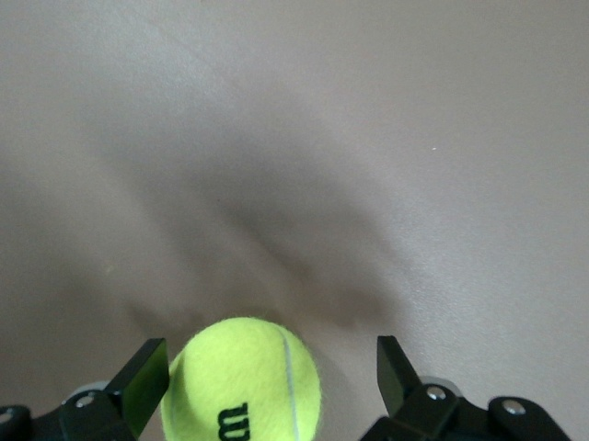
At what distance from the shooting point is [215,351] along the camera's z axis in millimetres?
135

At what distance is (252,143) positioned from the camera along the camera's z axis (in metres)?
0.191

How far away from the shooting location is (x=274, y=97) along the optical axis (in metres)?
0.191

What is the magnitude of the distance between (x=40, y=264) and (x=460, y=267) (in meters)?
0.229

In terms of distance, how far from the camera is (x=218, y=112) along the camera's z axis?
0.636 ft

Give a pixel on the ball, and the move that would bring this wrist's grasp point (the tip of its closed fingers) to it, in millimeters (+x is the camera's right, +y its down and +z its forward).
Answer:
[240, 382], offset (-9, -1, -35)

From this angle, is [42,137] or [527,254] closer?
[527,254]

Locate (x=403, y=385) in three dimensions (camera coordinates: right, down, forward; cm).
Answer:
(3.5, 5.3, 11.5)

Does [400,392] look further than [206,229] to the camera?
No

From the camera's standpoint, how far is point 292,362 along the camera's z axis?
0.141 m

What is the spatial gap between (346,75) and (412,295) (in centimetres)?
11.9

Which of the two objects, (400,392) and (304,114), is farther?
(304,114)

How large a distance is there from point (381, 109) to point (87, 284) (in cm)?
18.6

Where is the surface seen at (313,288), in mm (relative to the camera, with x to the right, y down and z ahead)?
(9, 34, 185)

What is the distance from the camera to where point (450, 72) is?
183mm

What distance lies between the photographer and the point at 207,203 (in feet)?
0.630

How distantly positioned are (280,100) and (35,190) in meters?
0.149

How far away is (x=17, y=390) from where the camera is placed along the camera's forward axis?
0.198 meters
